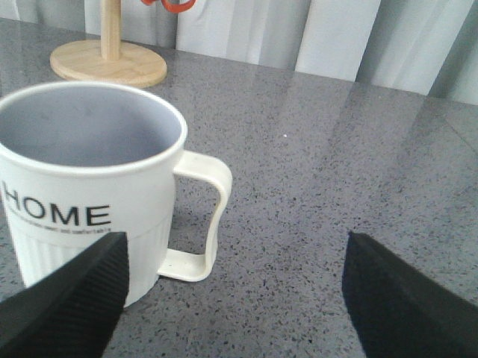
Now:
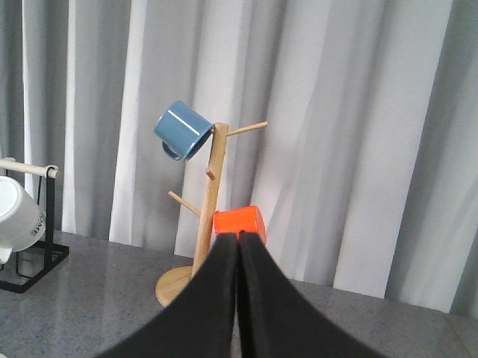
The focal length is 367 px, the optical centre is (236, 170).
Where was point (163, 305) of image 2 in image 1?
[59, 73]
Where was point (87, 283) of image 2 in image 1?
out of view
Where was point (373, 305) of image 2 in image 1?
[343, 86]
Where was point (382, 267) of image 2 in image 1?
[358, 37]
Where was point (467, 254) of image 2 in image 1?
[465, 16]
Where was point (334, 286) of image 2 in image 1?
[297, 70]
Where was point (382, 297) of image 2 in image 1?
[352, 80]
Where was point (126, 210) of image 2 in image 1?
out of view
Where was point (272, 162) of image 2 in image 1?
out of view
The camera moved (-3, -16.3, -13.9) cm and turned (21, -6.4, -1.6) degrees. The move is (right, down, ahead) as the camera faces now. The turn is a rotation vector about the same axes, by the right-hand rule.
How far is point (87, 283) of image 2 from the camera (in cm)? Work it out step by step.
In image 1: out of view, so can't triangulate
Estimated depth ≈ 60.0 cm
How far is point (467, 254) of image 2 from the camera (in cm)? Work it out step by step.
In image 1: (465, 16)
Lens distortion: small
Without the rotation = (465, 16) rotated by (-21, 6.4, 1.6) degrees = (507, 160)
Shift in y = 160 - 254 = -94 px
Pixels from centre = 160 - 170 = -10 px
Depth = (focal length · move down - pixels from centre · move ahead) / shift = (367 · (-16.3) - (-10) · (-13.9)) / (-94) = (-5982.1 - 139) / (-94) = -6121.1 / (-94) = 65.1 cm
